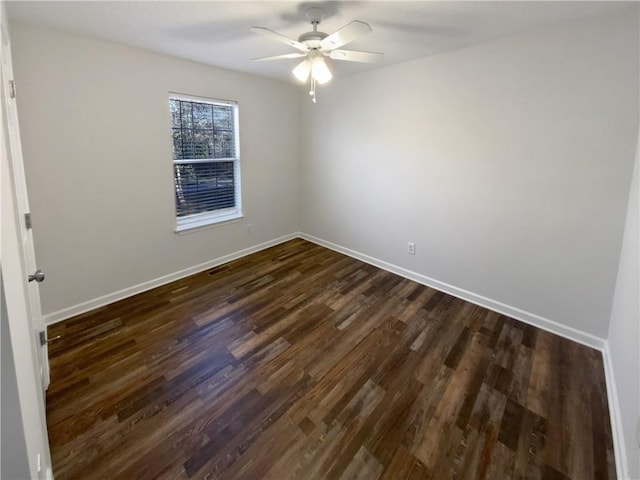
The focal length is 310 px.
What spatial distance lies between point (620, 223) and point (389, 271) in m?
2.08

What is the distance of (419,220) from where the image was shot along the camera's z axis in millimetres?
3367

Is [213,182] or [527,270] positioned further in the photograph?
[213,182]

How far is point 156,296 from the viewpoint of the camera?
10.2 feet

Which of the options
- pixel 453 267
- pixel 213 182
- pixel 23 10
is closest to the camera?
pixel 23 10

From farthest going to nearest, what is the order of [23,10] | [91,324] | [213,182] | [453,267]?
[213,182], [453,267], [91,324], [23,10]

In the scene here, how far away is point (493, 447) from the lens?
5.30ft

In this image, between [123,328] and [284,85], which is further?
[284,85]

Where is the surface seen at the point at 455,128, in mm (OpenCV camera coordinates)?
(1276, -1050, 2887)

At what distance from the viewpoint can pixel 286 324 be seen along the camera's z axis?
8.79 ft

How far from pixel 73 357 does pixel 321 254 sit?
2.79 m

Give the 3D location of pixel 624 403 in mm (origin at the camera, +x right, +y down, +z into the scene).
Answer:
(1623, 871, 1634)

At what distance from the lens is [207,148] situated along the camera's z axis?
11.9 feet

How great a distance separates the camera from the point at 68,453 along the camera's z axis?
5.10 ft

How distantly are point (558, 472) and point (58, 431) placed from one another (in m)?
2.60

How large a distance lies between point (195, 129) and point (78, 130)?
3.74 feet

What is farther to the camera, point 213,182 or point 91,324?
point 213,182

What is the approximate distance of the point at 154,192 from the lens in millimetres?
3145

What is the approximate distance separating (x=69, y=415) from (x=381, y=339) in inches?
81.8

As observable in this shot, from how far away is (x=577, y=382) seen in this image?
2.05 metres

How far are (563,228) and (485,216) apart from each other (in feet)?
1.93

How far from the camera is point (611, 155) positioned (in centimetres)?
215

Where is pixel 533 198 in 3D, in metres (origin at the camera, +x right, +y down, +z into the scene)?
(1.76, -0.34, 2.53)
